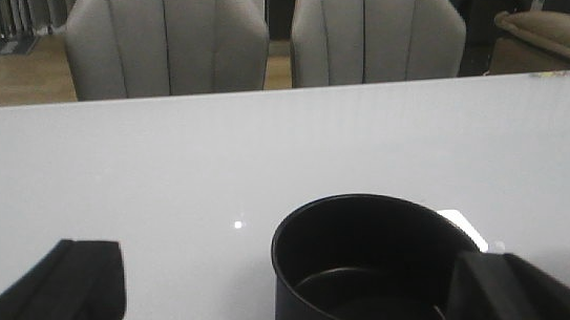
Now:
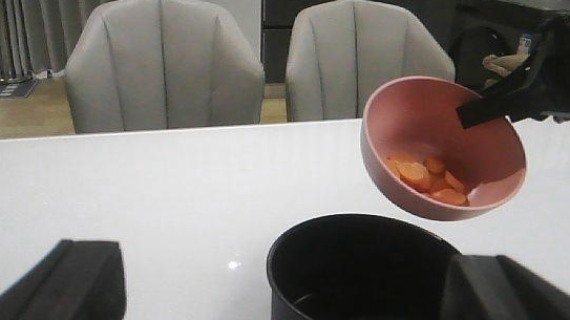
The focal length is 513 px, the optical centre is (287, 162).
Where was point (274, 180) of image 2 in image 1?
[279, 152]
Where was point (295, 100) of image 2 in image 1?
[300, 62]
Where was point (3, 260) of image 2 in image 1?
[6, 237]
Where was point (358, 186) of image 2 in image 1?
[365, 157]
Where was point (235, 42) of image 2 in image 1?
[238, 1]
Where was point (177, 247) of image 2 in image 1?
[181, 222]
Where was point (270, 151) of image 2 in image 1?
[274, 120]
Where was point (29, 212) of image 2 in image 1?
[31, 185]
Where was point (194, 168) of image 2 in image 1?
[197, 138]
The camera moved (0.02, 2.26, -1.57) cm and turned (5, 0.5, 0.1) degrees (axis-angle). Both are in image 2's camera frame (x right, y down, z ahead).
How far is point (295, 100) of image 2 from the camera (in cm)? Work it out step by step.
Same point in image 1: (300, 62)
Lens distortion: small
With the camera's turn undone = (300, 62) rotated by (-5, -0.5, -0.1) degrees = (295, 108)
Parallax in y = 108 - 100 = 8 px, too small to triangulate
Depth ≈ 131.5 cm
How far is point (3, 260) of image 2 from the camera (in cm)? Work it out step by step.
Same point in image 1: (6, 237)
Lens distortion: small
With the camera's turn undone = (6, 237) rotated by (-5, -0.5, -0.1) degrees = (-4, 284)
Parallax in y = 284 - 260 = 24 px
Pixels from centre = 284 - 162 = 122 px
Depth = (focal length · move down - pixels from centre · move ahead) / parallax = (513 · 2.26 - 122 · (-1.57)) / 24 = (1159.38 - (-191.54)) / 24 = 1350.92 / 24 = 56.3 cm
